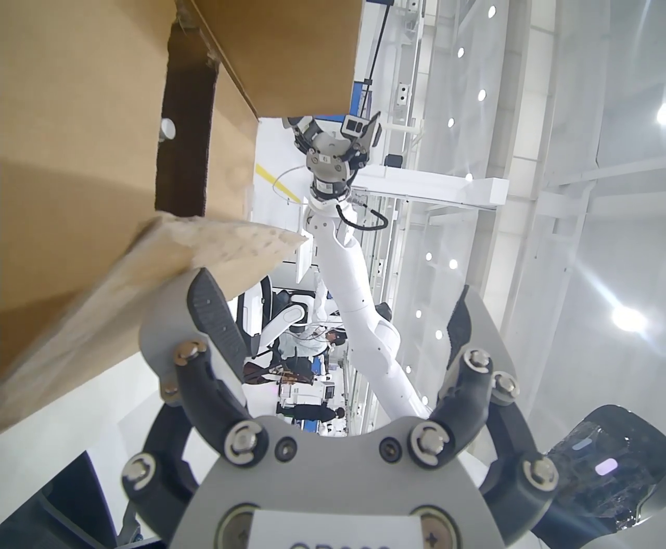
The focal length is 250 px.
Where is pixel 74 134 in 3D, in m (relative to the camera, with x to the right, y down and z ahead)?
(-0.109, -0.058, 0.093)

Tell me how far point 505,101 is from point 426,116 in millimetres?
1722

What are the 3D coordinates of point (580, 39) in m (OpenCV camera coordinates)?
(4.208, -4.130, 3.644)

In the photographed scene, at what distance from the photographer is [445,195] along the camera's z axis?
6.303 meters

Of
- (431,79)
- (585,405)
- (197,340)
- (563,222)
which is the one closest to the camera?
(197,340)

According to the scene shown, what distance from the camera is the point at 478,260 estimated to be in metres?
6.182

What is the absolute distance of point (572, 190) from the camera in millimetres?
4401

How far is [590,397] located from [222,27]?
5978mm

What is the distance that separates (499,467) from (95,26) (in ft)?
0.720

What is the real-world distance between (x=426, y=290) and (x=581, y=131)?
4.842 m

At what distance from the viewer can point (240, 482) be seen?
55mm

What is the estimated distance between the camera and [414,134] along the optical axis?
6.234 metres

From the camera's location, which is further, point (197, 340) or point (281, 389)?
point (281, 389)

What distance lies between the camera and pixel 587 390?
12.548 feet

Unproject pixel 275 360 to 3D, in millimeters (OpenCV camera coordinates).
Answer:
(-675, 905, 2616)

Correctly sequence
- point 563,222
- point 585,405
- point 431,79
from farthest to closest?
point 431,79
point 563,222
point 585,405

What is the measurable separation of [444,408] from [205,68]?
30.8cm

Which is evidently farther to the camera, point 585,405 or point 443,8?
point 443,8

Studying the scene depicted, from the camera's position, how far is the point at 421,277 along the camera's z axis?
739.4 centimetres

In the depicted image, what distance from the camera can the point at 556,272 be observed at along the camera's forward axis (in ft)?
15.409

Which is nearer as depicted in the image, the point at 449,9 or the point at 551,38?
the point at 551,38

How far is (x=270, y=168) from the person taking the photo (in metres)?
3.127

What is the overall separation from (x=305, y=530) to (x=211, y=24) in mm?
299
